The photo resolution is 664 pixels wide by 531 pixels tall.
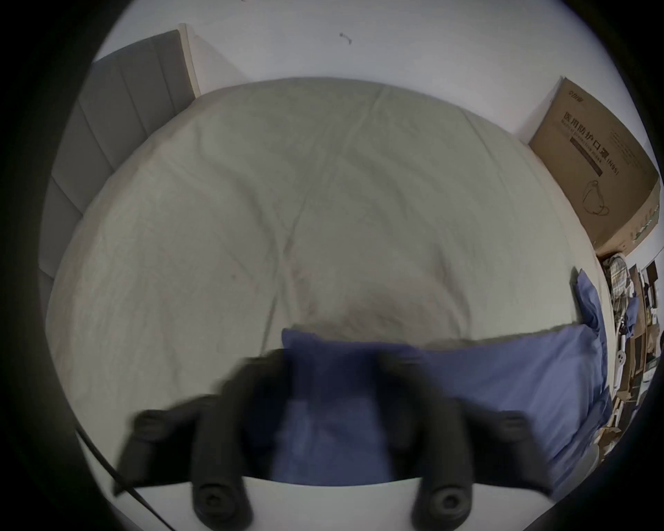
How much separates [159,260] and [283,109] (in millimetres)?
346

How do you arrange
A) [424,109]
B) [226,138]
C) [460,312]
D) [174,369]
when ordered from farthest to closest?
1. [424,109]
2. [226,138]
3. [460,312]
4. [174,369]

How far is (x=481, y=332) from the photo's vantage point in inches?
5.09

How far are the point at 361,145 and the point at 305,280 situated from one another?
206 mm

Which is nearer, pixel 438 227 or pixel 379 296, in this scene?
pixel 379 296

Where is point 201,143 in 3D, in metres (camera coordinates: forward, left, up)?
(0.239, 0.220, 0.207)

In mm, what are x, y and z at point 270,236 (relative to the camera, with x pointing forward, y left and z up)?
(158, 52, 25)

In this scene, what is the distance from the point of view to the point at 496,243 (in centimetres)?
17.4

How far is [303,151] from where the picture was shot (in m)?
0.219

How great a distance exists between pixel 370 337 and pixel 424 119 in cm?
44.9

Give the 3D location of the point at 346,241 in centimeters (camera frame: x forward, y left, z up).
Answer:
(16.0, -1.1, 2.1)

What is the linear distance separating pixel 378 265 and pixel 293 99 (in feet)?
1.425

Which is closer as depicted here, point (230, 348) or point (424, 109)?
point (230, 348)

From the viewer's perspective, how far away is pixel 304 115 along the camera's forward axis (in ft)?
0.910

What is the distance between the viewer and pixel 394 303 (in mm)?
139

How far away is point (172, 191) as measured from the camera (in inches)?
7.26

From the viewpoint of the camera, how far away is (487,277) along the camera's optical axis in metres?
0.154

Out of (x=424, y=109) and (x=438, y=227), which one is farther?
(x=424, y=109)

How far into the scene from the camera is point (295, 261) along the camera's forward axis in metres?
0.150

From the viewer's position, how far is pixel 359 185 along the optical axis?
0.192m

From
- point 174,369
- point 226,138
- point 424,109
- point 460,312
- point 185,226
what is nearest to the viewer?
point 174,369

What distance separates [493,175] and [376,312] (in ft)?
1.098

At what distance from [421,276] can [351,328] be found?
72 mm
